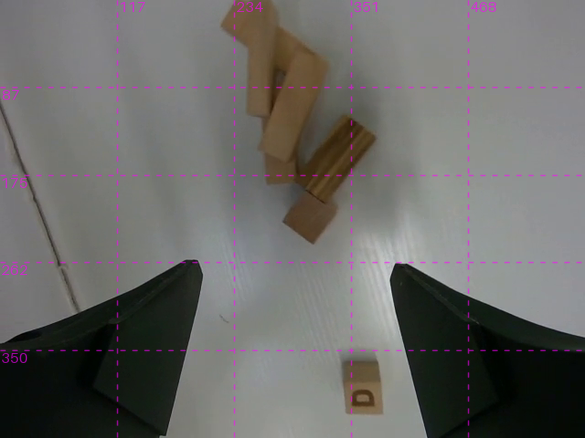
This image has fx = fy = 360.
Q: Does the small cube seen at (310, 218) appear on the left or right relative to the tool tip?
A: right
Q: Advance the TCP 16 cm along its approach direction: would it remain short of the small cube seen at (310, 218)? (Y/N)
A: N
